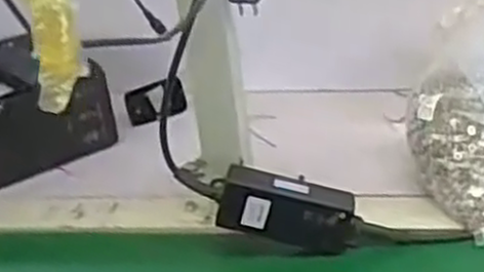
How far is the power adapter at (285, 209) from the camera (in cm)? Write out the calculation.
Edges: (222, 192), (355, 230)
Actual span ≈ 12.1 cm
Span in the image = √((355 - 222)² + (230 - 192)²) = 138 px
Focal length ≈ 800 px
Depth = focal length · actual span / span in the image = 800 · 12.1 / 138 = 70.1 cm
